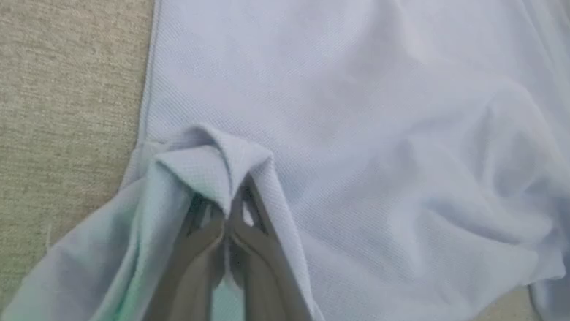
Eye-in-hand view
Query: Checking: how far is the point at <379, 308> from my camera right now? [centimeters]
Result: 15.8 cm.
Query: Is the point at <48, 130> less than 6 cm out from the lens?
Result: No.
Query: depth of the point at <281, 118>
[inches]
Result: 6.0 in.
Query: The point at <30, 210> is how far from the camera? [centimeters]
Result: 9.7 cm.
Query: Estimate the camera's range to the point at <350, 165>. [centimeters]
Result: 17.0 cm.
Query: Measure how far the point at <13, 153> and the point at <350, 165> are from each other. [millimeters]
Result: 134 mm.
